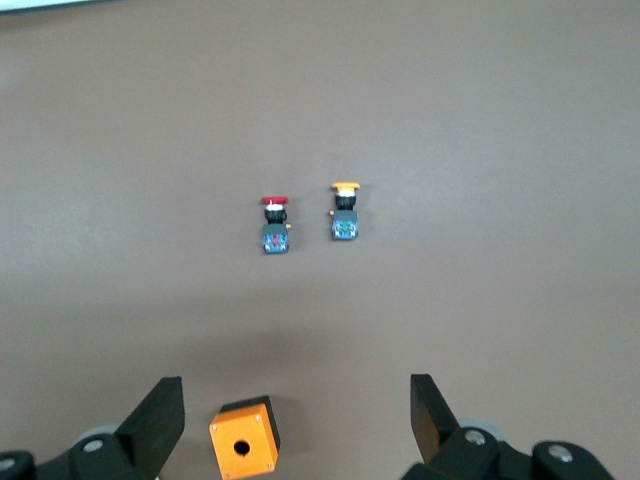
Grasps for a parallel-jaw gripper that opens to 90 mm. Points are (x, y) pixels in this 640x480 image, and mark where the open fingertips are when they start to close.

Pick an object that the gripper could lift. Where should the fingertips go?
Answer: [[259, 225], [295, 224]]

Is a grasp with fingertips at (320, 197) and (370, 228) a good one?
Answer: Yes

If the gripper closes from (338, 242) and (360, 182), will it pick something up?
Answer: Yes

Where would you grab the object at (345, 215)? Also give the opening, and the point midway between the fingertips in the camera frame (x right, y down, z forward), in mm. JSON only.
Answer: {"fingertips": [[326, 211], [363, 212]], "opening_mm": 53, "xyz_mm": [32, -42, 546]}

